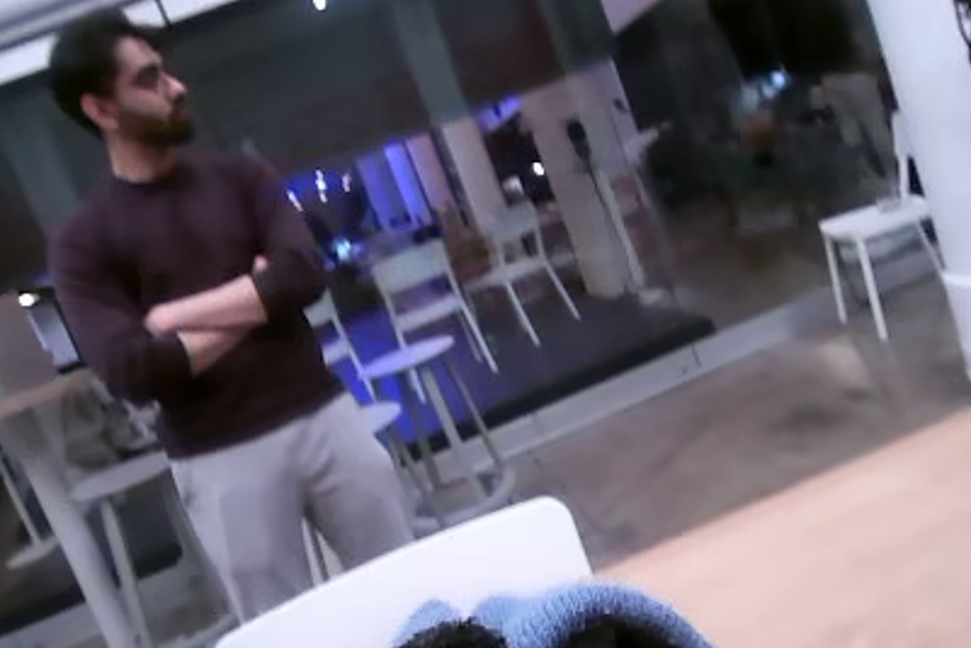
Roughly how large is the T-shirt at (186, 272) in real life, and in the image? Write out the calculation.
True span ~ 47.5 cm
Edge pixels: (156, 180), (243, 440)
Span in the image = sqrt((243 - 156)**2 + (440 - 180)**2) = 274 px
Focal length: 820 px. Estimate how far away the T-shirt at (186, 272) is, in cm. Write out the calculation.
Distance from the camera = focal length * true span / span in the image = 820 * 47.5 / 274 = 142.2 cm
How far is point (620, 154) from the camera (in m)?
3.55
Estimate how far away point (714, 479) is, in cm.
252.9
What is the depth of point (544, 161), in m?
3.51
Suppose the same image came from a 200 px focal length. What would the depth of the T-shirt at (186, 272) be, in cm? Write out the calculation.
Distance from the camera = focal length * true span / span in the image = 200 * 47.5 / 274 = 34.7 cm
